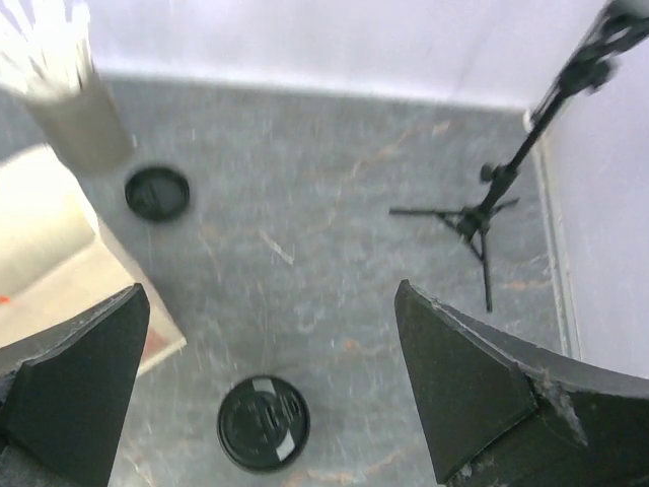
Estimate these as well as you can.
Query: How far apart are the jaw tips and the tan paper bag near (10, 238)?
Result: About 34.9 centimeters straight-line.
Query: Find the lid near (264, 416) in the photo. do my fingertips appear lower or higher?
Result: The fingertips are higher in the photo.
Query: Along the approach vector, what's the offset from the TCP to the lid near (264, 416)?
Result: About 5.4 centimeters, forward only.
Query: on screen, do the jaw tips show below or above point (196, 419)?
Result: The jaw tips appear above point (196, 419) in the photo.
